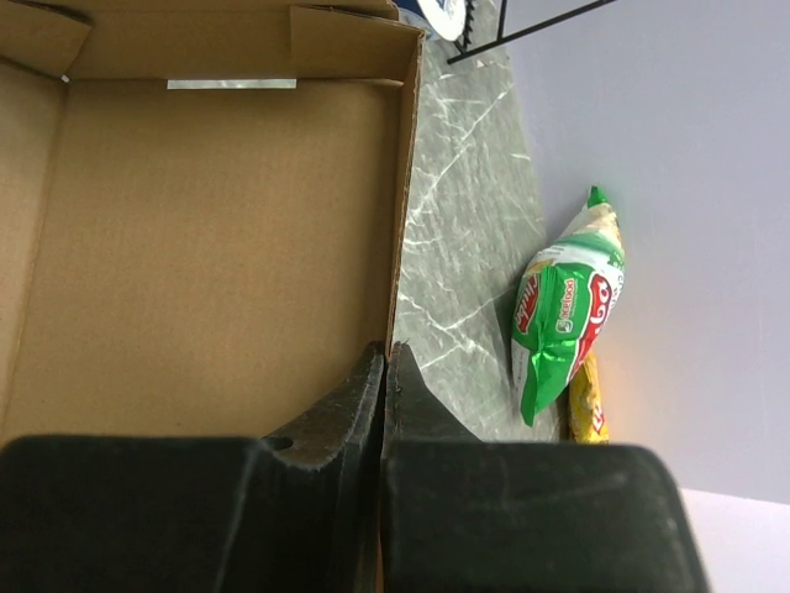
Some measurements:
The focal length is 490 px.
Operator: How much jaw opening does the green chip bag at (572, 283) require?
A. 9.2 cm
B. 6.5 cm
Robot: A. 9.2 cm
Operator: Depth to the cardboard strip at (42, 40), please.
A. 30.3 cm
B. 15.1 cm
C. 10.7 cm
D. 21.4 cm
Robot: B. 15.1 cm
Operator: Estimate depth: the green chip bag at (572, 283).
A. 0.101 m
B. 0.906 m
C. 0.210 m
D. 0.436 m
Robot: D. 0.436 m
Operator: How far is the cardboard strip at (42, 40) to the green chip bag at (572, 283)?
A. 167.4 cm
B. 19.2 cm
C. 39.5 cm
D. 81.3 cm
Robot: C. 39.5 cm
